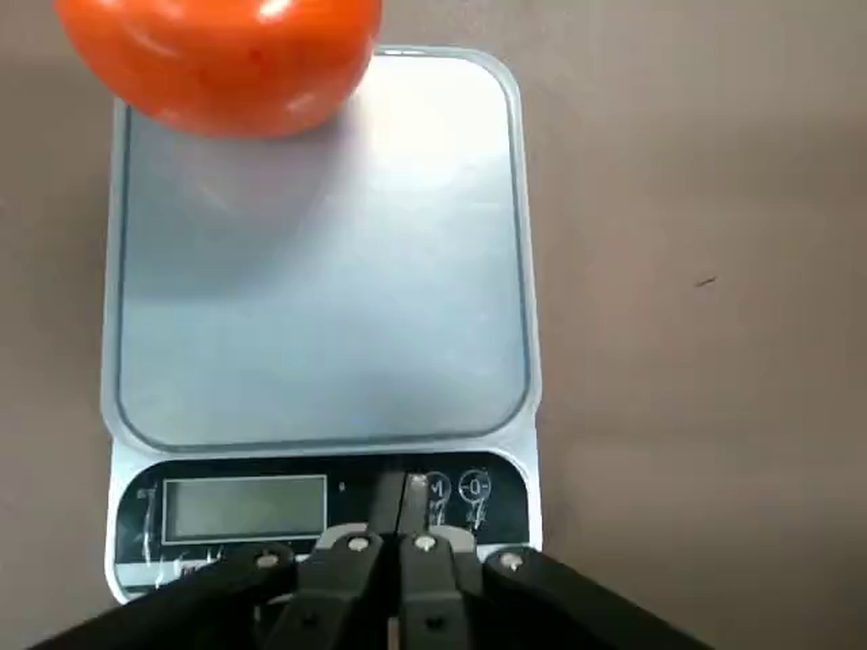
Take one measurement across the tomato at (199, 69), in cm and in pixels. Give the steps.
Real size ≈ 7.2 cm
Opposite edges: (90, 69), (366, 69)
Size in the image = 366 - 90 = 276 px
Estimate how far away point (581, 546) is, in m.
0.209
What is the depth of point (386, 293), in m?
0.178
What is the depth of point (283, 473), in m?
0.181
